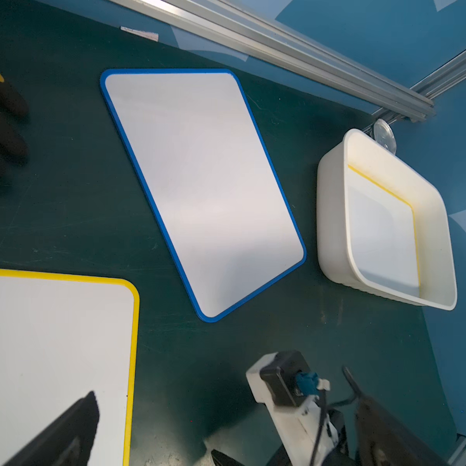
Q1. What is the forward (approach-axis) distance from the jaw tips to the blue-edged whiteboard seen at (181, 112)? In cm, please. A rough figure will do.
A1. 31 centimetres

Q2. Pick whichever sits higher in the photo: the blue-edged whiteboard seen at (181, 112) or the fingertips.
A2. the blue-edged whiteboard seen at (181, 112)

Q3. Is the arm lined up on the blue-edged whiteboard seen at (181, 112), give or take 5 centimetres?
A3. no

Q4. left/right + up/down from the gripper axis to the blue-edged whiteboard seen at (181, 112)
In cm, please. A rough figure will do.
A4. left: 6 centimetres; up: 8 centimetres

